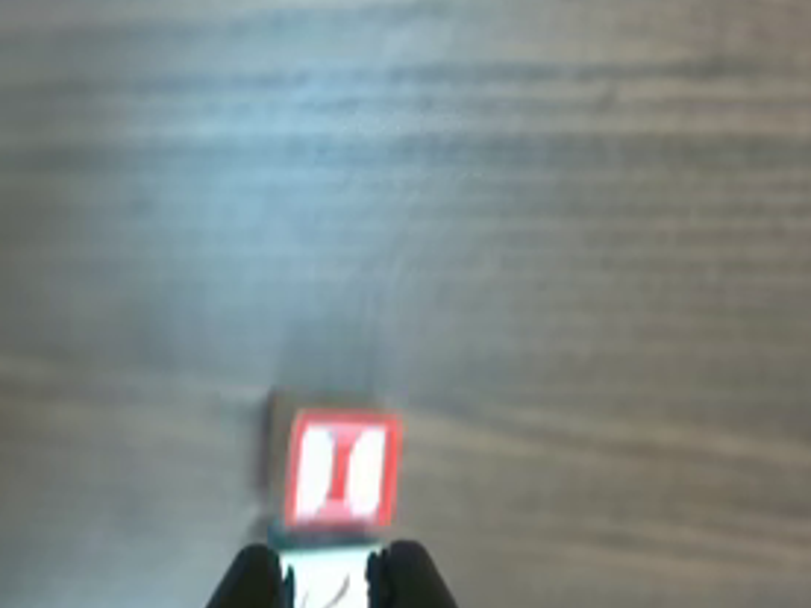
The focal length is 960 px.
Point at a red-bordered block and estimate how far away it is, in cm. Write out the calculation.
Position in the image: (345, 442)
Opposite edges: (338, 527), (347, 410)
Size in pixels = sqrt((347 - 338)^2 + (527 - 410)^2) = 117 px
Real size ≈ 3.3 cm
Depth = focal length * real size / size in pixels = 960 * 3.3 / 117 = 27.1 cm
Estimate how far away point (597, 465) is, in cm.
30.7
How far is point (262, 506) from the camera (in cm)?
28.4
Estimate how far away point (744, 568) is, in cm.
32.2
